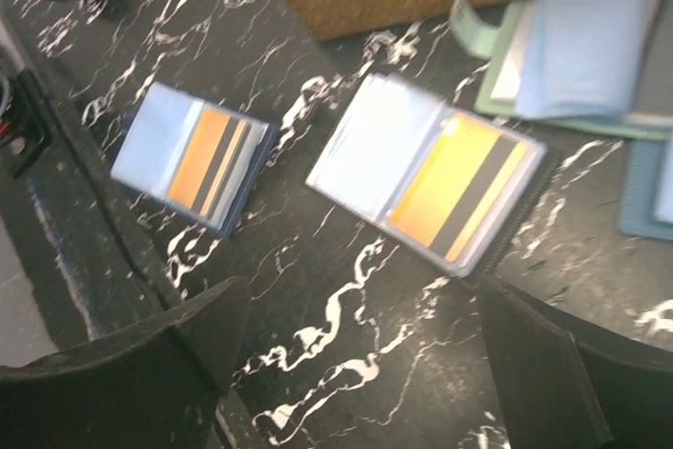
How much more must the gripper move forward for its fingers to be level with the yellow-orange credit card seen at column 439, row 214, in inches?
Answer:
Looks like 3.9 in.
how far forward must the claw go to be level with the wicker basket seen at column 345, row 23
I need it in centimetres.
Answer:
The wicker basket seen at column 345, row 23 is 23.6 cm ahead.
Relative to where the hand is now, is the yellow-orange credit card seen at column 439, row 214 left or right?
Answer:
From what I can see, right.
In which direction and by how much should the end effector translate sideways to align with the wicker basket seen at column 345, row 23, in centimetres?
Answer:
Looks like 1.2 cm to the left.
